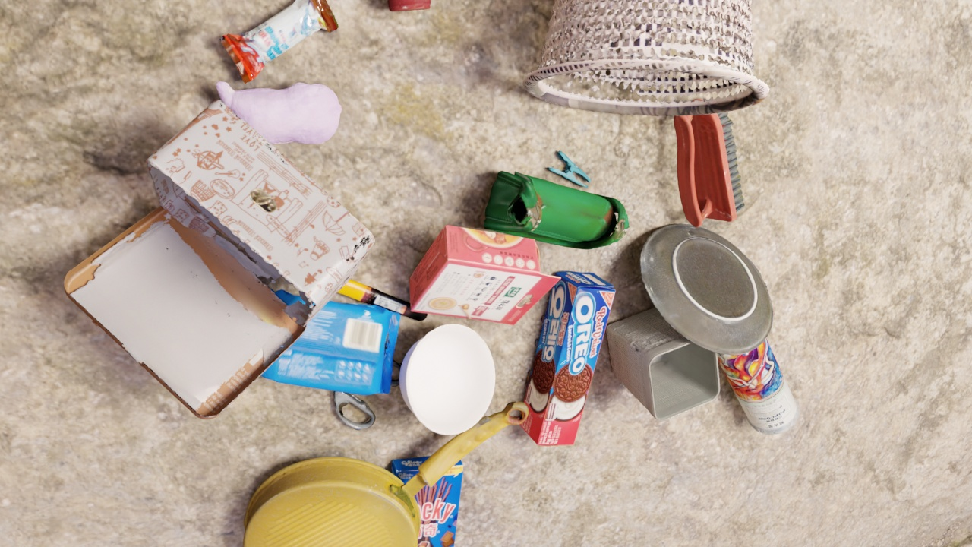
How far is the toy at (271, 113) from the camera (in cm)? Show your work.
Opposite edges: (221, 100), (339, 101)
Real size across the view ≈ 11.1 cm
Apparent size = √((339 − 221)² + (101 − 100)²) = 118 px
Focal length ≈ 700 px
Depth = focal length × real size ÷ apparent size = 700 × 11.1 ÷ 118 = 65.8 cm
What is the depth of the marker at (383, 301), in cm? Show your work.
Opposite edges: (342, 286), (425, 319)
Real size across the view ≈ 9.6 cm
Apparent size = √((425 − 342)² + (319 − 286)²) = 89 px
Depth = focal length × real size ÷ apparent size = 700 × 9.6 ÷ 89 = 75.5 cm
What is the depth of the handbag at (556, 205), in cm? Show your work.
Opposite edges: (489, 196), (627, 228)
Real size across the view ≈ 14.9 cm
Apparent size = √((627 − 489)² + (228 − 196)²) = 142 px
Depth = focal length × real size ÷ apparent size = 700 × 14.9 ÷ 142 = 73.5 cm
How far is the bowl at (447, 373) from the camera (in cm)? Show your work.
Opposite edges: (447, 324), (447, 435)
Real size across the view ≈ 12.3 cm
Apparent size = 435 − 324 = 111 px
Depth = focal length × real size ÷ apparent size = 700 × 12.3 ÷ 111 = 77.6 cm
